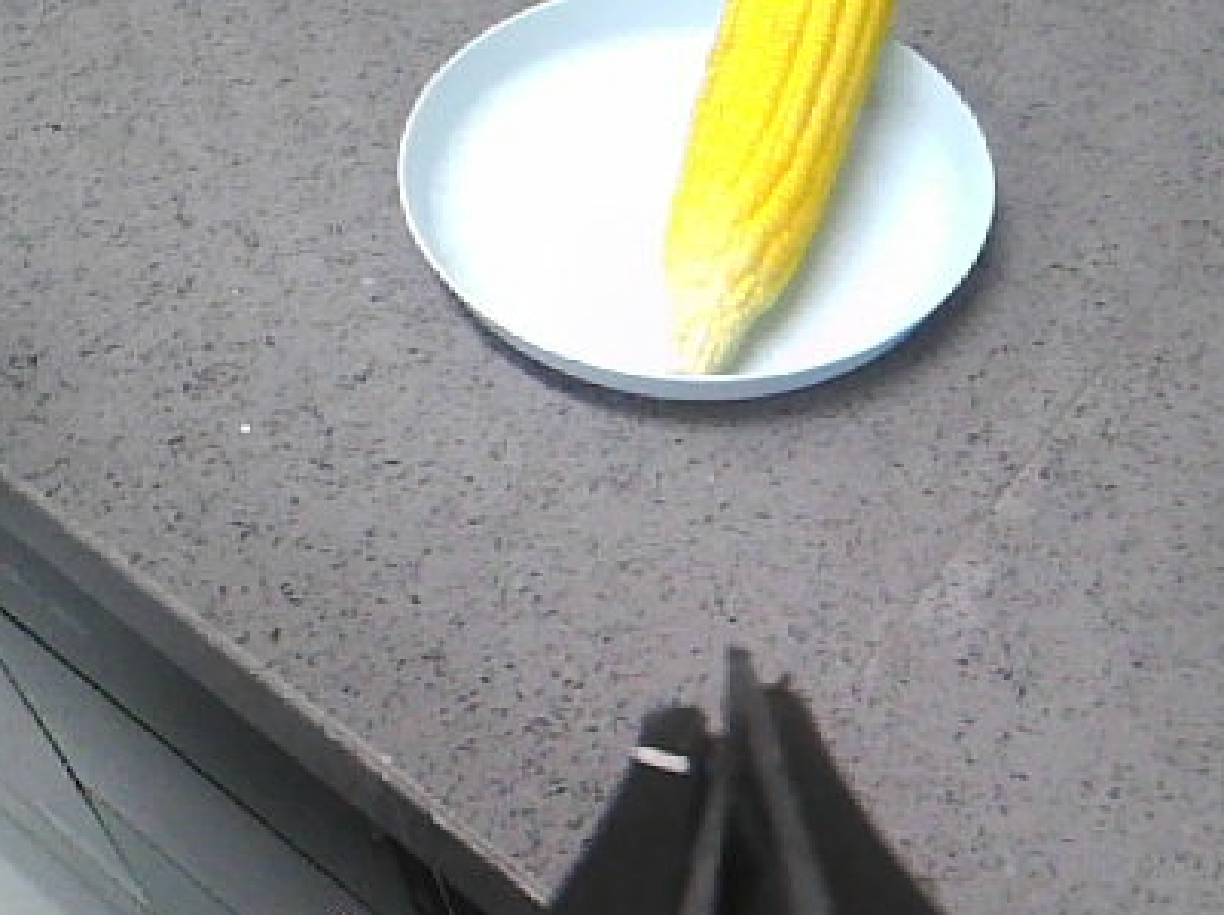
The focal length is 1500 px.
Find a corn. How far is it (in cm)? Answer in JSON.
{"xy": [807, 19], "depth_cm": 45.7}
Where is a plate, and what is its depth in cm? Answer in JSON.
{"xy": [547, 132], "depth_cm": 49.6}
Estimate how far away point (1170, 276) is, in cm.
47.3
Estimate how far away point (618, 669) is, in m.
0.374
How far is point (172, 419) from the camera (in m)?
0.417
